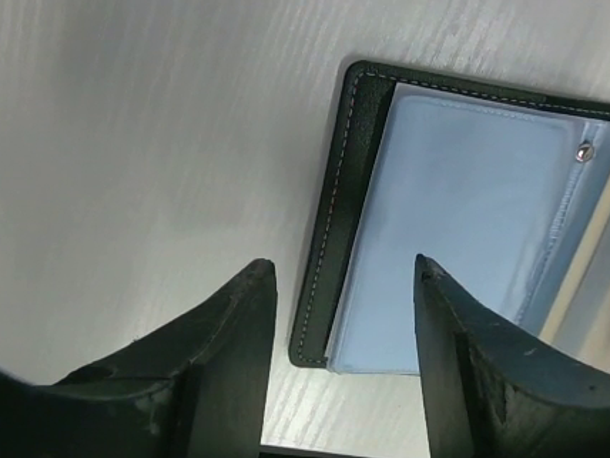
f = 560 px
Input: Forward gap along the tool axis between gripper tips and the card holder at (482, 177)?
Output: 3.2 cm
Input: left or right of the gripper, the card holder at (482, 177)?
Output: right
